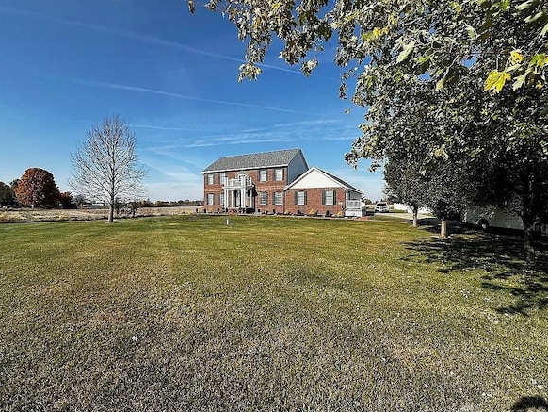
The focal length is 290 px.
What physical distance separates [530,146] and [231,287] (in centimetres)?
831

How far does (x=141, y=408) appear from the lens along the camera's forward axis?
2.90 m

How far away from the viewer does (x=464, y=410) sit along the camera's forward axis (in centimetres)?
307

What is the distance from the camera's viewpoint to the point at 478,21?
13.4 ft

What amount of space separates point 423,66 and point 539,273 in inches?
367

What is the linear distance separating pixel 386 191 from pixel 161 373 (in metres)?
22.7

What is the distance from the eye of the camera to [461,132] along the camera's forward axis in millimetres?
5922

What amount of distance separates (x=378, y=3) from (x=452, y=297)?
587 cm

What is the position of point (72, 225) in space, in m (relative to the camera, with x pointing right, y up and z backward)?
(-14.73, -1.45, -20.95)

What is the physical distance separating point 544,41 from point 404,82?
339 cm

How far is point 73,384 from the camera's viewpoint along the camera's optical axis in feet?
10.5

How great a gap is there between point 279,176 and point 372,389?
1424 inches

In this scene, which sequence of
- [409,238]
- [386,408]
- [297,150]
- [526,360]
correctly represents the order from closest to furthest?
1. [386,408]
2. [526,360]
3. [409,238]
4. [297,150]

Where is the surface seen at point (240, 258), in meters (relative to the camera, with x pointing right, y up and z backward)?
(-1.13, -1.77, -9.82)

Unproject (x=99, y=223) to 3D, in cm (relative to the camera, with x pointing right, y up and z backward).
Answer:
(-1389, -143, -2291)

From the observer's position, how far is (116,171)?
25.8m

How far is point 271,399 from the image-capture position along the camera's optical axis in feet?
10.2

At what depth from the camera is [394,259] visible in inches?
407

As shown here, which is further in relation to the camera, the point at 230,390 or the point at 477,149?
the point at 477,149

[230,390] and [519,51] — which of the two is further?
[230,390]

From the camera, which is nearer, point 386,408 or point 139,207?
point 386,408

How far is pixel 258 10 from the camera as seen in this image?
3.90 m

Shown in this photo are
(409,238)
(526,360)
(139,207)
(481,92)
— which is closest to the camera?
(526,360)
